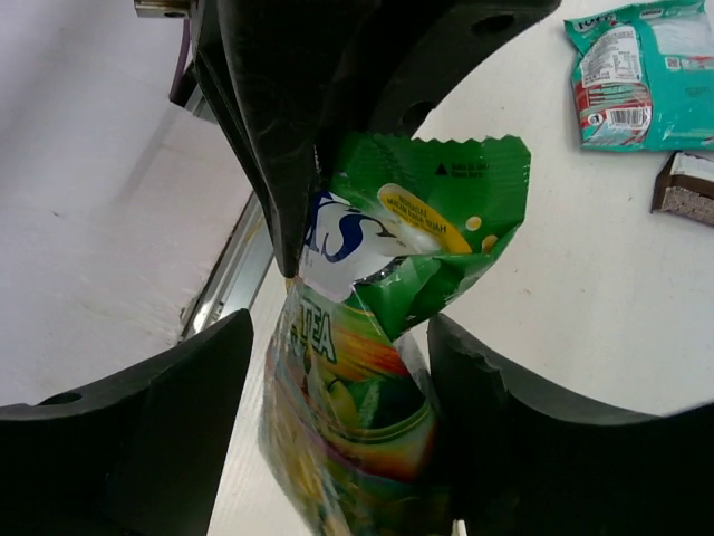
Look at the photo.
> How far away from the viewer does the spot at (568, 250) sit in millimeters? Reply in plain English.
Roughly 359 millimeters.
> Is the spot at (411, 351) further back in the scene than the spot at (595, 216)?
No.
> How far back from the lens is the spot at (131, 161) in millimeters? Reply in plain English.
The camera is 394 millimeters from the spot at (131, 161).
